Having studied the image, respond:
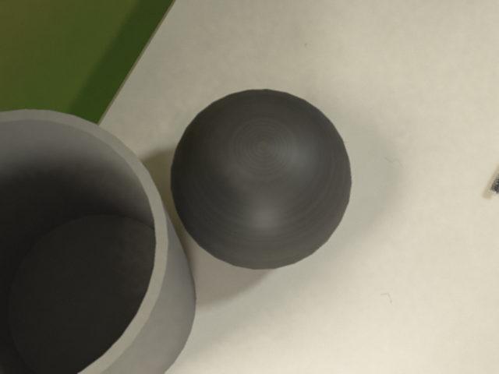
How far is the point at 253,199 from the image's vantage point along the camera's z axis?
0.677ft

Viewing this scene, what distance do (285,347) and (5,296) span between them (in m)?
0.111

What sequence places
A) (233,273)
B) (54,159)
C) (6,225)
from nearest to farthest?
(54,159) → (6,225) → (233,273)

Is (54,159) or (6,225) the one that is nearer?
(54,159)

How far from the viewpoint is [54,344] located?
0.249 metres

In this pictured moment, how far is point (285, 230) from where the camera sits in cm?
21.2

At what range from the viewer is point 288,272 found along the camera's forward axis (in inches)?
10.32

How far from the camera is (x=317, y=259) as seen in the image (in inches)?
10.39

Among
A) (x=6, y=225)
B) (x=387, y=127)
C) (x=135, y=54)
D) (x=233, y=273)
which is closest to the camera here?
(x=6, y=225)

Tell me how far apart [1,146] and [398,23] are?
0.191 metres

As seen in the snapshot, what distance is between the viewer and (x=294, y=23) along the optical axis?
29.8 centimetres

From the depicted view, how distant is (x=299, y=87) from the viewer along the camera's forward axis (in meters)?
0.288

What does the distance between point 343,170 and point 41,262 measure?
0.127 m

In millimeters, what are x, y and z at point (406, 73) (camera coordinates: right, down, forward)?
(71, -51, 290)

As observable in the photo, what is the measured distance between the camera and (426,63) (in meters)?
0.292

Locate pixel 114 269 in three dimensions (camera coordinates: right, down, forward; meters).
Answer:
(-0.054, 0.033, 0.258)

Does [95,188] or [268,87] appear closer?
[95,188]

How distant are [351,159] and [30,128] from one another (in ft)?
0.471

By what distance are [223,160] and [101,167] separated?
0.039 meters

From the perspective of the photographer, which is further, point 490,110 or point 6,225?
point 490,110

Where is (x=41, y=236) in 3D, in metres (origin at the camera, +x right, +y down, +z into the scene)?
(-0.084, 0.020, 0.260)

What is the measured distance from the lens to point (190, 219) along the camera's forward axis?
22.1 cm

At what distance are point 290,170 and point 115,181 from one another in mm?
58
